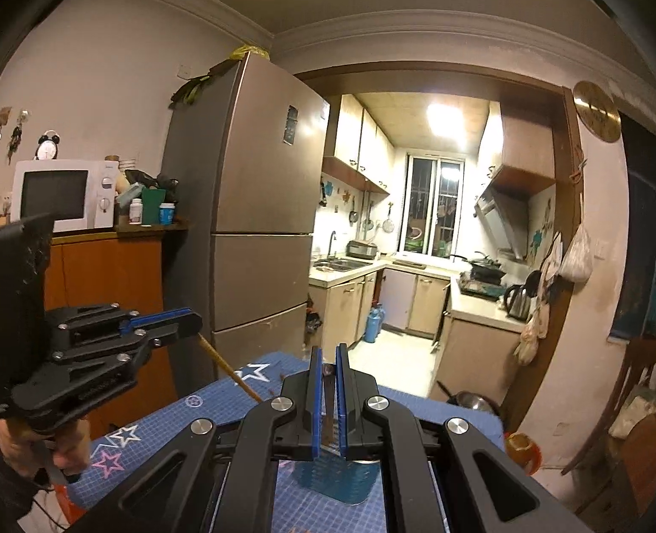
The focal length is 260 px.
the point at [209, 245] depth from viewpoint: 0.8 m
the point at [238, 243] depth from viewpoint: 0.9 m
the point at [320, 88] depth from viewpoint: 1.4 m
the point at [409, 276] depth from viewpoint: 2.9 m
the point at [320, 266] depth from viewpoint: 2.2 m
